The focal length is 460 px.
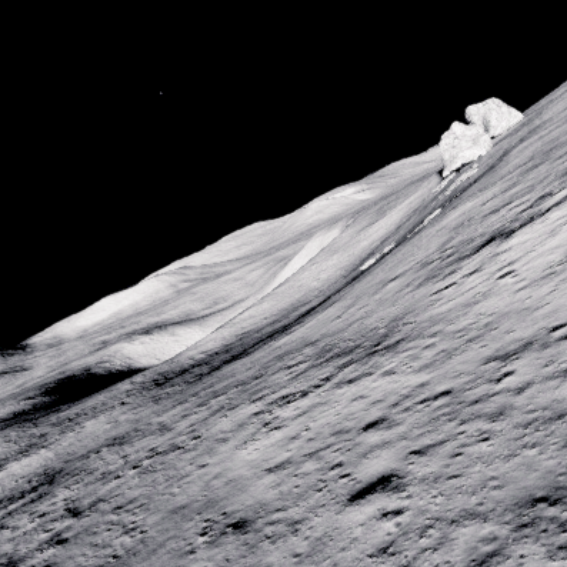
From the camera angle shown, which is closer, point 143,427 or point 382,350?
point 382,350

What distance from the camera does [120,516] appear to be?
762 inches

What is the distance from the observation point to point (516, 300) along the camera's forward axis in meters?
15.5

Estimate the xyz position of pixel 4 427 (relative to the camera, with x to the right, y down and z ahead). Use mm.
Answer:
(-45130, 23925, 79030)

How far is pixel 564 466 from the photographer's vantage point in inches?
316

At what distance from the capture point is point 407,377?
15.5m

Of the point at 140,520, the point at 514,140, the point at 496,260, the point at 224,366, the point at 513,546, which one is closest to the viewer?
the point at 513,546

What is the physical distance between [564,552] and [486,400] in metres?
5.14

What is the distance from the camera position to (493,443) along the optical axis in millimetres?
9813

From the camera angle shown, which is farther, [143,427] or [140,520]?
[143,427]

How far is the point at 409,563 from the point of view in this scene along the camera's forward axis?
8.24m

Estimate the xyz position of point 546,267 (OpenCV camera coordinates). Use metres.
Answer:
(9.83, -0.57, 16.15)

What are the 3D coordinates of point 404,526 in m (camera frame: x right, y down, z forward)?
(2.58, 5.14, 9.18)

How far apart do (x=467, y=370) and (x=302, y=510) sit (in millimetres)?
6358

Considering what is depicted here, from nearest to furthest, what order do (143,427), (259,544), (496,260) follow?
(259,544), (496,260), (143,427)

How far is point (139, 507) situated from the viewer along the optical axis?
19107 mm

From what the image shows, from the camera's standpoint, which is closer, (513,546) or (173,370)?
(513,546)

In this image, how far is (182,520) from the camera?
618 inches

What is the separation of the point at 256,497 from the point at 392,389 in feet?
18.7

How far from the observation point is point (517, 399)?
1072 cm

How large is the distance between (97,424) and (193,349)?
2379cm

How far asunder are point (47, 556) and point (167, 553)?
28.4ft

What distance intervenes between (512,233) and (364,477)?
15.5m
